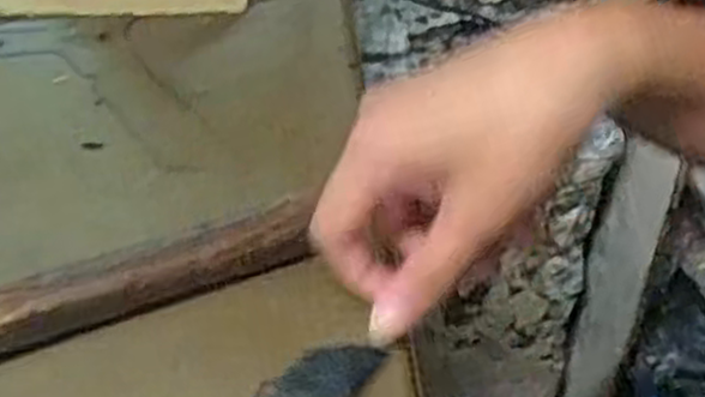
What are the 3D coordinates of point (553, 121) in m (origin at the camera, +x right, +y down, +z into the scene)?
(0.063, -0.025, 0.311)

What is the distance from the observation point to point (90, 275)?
1.130 feet

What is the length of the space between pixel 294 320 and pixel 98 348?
75mm

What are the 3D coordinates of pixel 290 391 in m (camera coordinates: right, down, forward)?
(-0.022, 0.067, 0.329)

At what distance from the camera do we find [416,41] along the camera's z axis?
613 millimetres

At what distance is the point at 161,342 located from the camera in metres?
0.35

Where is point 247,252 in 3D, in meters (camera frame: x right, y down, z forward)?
(-0.041, 0.021, 0.360)

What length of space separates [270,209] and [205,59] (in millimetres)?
137

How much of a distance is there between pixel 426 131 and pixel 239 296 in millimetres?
104

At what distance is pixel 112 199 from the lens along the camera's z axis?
1.321ft

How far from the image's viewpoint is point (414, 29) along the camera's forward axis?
610 millimetres

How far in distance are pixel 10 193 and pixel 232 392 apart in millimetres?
148

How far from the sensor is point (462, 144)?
31.4 cm

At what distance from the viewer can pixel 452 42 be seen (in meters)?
0.60

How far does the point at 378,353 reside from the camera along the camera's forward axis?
0.34 m

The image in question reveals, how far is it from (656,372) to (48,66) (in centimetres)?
56.3

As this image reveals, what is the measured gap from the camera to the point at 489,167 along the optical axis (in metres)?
0.31

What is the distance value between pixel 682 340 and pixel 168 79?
521mm
